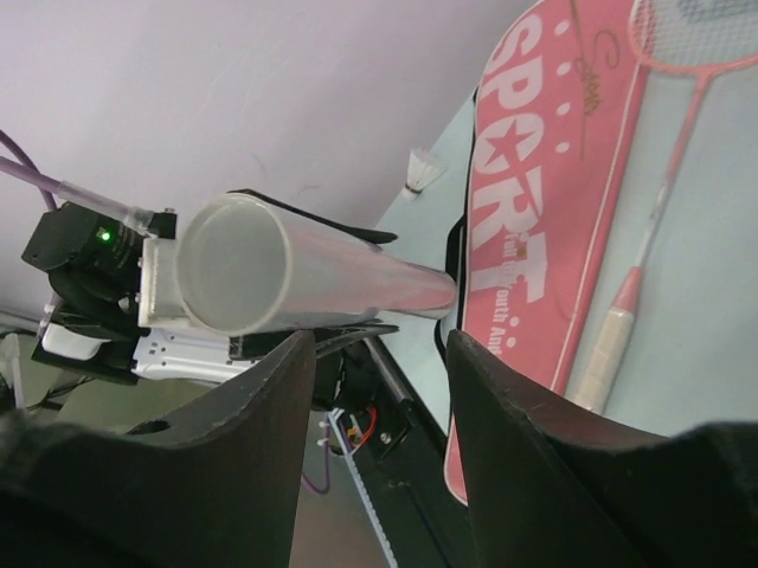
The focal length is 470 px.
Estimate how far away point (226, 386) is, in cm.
9.7
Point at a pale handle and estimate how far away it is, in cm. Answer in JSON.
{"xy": [596, 385], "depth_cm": 41.8}
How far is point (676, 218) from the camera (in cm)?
44.2
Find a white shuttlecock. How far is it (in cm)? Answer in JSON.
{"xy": [424, 168], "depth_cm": 72.5}
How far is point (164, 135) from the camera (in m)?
0.679
